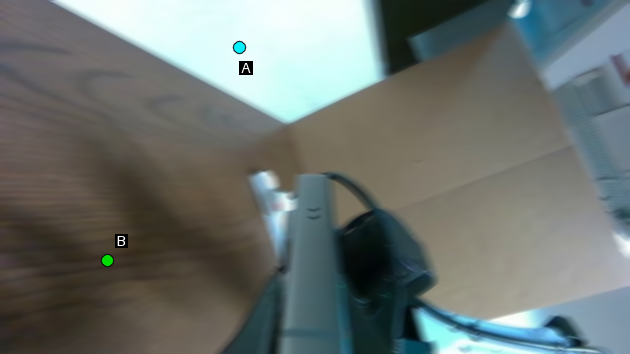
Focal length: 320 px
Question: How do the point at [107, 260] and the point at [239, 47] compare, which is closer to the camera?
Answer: the point at [107, 260]

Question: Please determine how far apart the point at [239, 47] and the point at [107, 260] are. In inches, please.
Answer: 17.6 inches

